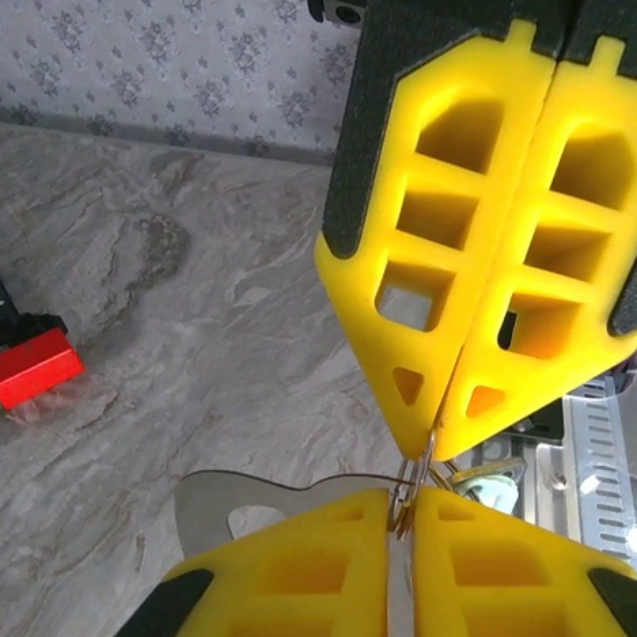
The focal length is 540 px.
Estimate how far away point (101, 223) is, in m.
0.56
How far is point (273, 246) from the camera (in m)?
0.55
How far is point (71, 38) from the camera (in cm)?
67.4
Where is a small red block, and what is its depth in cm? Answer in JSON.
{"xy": [45, 360], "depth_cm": 40.0}
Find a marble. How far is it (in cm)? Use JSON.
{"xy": [169, 254], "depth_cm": 53.2}
